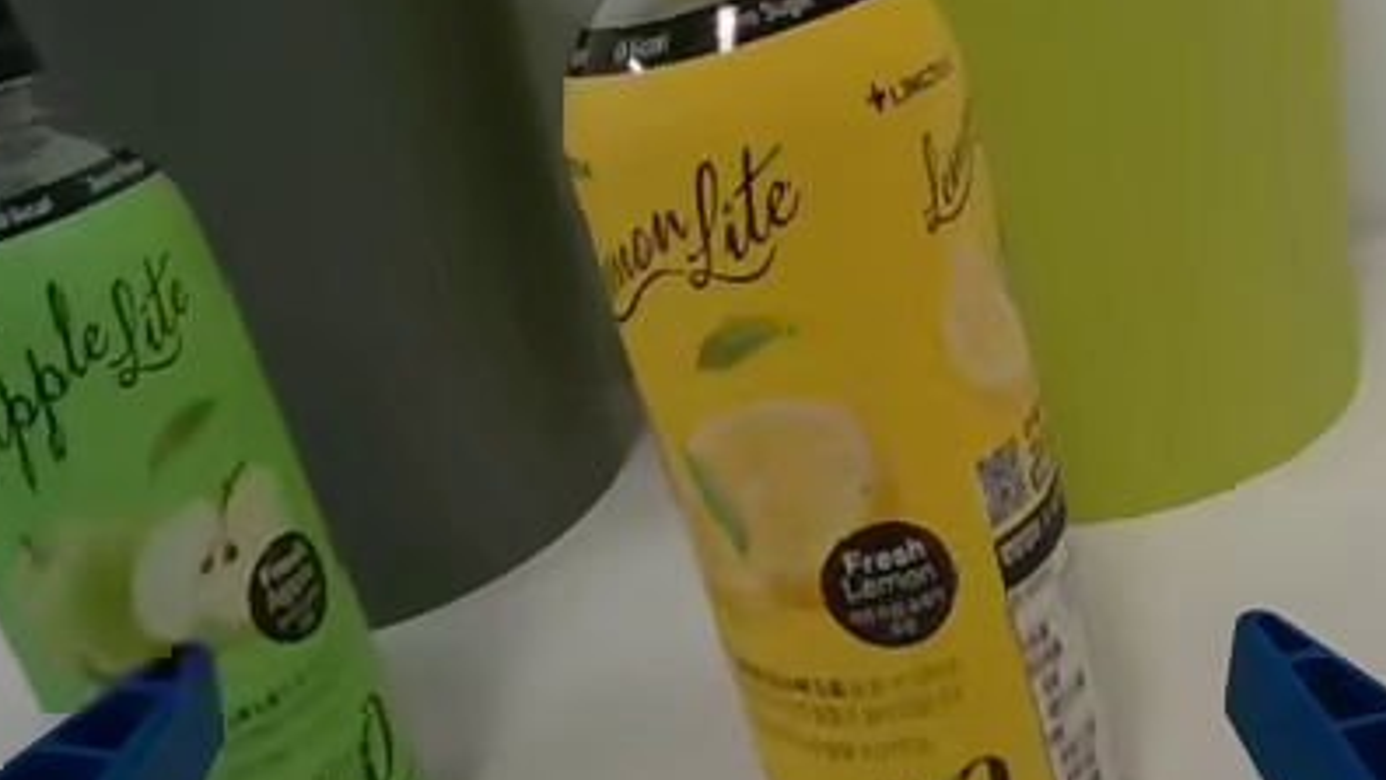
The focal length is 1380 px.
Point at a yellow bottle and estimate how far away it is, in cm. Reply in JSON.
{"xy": [782, 183], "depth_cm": 19.0}
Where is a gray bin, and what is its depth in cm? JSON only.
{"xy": [337, 61], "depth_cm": 36.5}
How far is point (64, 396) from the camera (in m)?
0.24
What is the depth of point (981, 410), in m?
0.21
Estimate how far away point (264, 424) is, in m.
0.27
